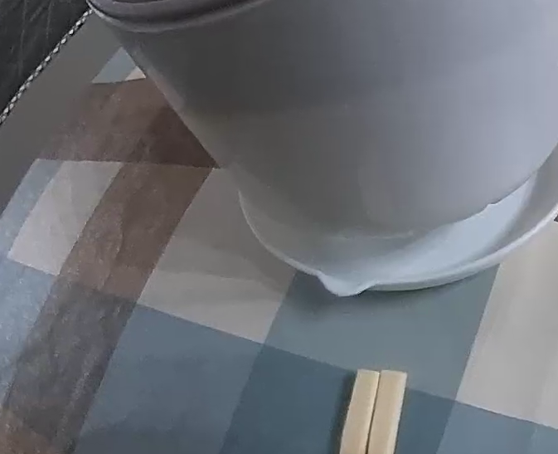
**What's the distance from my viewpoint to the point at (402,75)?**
Close to 8.4 centimetres.

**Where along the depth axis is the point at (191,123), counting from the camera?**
Estimated at 11.8 centimetres.

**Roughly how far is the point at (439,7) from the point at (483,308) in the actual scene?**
About 9.2 centimetres apart.

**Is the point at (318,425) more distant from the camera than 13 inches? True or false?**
false

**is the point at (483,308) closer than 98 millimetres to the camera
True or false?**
false

